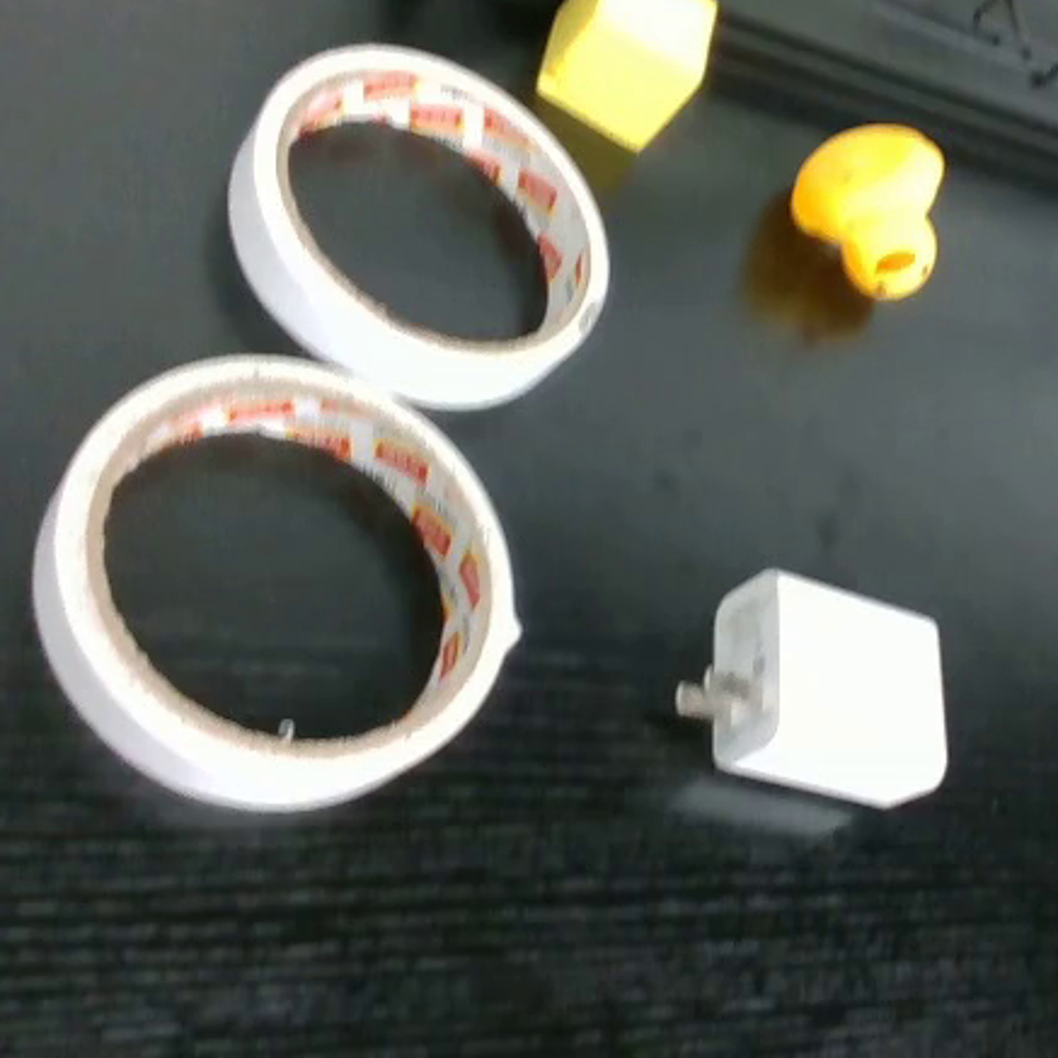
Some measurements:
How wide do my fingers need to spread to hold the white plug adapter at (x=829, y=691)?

approximately 2.4 inches

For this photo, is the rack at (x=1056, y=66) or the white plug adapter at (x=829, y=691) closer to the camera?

the white plug adapter

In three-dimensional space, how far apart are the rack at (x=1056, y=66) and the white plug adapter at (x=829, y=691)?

approximately 12.2 inches

